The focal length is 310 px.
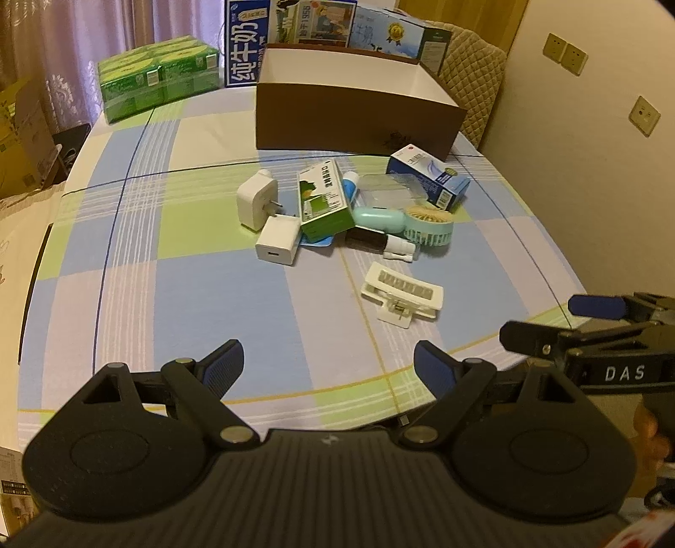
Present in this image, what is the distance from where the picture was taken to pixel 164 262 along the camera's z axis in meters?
0.331

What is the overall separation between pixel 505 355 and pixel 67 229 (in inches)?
23.86

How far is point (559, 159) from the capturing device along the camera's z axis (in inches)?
30.83

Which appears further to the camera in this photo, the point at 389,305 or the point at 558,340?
the point at 389,305

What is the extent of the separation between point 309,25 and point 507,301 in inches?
25.84

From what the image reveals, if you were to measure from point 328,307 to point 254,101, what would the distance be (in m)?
0.492

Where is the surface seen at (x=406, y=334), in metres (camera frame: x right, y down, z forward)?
(0.079, 0.069, 0.316)

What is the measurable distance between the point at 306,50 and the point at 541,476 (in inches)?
27.96

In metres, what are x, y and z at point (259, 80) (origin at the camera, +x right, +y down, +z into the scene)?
(-0.104, -0.278, 0.398)

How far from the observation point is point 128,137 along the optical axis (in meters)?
0.471

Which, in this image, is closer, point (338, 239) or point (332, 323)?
point (332, 323)

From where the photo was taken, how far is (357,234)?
0.367 metres

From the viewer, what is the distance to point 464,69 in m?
0.796

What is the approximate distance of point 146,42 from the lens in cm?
101.3

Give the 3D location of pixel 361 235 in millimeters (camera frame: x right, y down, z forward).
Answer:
(38, -38, 367)

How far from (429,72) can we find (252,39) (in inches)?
15.09

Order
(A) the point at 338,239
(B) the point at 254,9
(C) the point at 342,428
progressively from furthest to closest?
(B) the point at 254,9 → (A) the point at 338,239 → (C) the point at 342,428

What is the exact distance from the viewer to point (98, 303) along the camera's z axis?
284 millimetres

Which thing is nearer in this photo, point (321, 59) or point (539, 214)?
point (321, 59)

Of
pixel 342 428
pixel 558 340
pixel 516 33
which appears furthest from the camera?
pixel 516 33

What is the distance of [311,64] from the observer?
57.1 centimetres

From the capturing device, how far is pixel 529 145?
88.3 cm

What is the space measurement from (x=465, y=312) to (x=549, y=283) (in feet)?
0.593
